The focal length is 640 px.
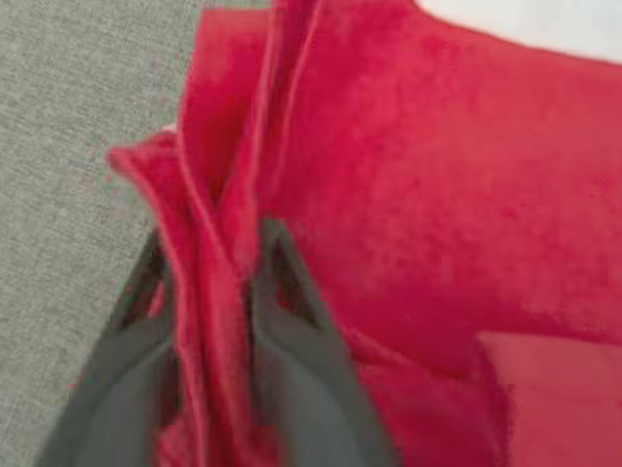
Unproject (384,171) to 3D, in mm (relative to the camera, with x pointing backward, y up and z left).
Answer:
(-153, 14, -16)

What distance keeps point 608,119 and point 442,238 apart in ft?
0.156

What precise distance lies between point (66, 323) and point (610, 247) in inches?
4.87

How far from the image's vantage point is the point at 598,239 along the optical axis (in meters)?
0.152

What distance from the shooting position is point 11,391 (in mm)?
147

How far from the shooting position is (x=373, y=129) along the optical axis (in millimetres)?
153

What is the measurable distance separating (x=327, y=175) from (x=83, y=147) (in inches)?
2.51

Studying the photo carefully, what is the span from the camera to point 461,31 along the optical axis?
16.4 centimetres

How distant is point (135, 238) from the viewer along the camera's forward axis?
15.4cm

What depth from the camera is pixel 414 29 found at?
15.4 cm

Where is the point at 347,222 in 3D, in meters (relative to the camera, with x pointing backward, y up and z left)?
(-0.150, 0.003, -0.008)

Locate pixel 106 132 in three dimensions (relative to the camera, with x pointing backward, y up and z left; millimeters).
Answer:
(-160, 26, 53)

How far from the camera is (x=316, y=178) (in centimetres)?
14.8

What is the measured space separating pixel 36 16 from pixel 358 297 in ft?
0.389

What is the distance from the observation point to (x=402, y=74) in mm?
153

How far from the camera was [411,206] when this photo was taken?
0.152m
